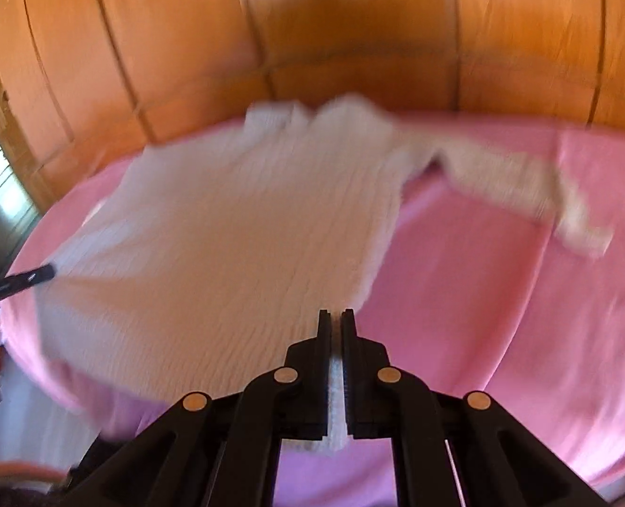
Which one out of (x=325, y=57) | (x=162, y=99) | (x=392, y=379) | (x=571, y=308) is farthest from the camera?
(x=162, y=99)

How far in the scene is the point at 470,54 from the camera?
0.41 meters

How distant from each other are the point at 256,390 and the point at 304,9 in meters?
0.61

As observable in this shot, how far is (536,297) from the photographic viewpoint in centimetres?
21.7

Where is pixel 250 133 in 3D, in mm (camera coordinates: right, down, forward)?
(-116, -219, 494)

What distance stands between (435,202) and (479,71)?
377 mm

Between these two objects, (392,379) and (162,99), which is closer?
(392,379)

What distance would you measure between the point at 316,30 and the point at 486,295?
0.55 metres

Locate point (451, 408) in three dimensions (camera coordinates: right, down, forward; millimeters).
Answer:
(40, 45, 69)

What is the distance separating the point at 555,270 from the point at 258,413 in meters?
0.31

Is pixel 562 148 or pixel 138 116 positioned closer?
pixel 562 148

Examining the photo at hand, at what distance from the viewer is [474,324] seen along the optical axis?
22.9 centimetres

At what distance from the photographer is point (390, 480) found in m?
0.17

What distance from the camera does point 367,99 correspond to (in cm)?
55.3

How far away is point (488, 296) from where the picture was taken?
0.779 feet

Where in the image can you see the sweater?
[219, 234]

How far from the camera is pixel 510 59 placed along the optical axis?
1.270 feet

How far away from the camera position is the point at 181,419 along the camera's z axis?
0.06 meters

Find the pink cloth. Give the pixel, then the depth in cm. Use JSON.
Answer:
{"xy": [544, 310], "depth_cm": 20.8}
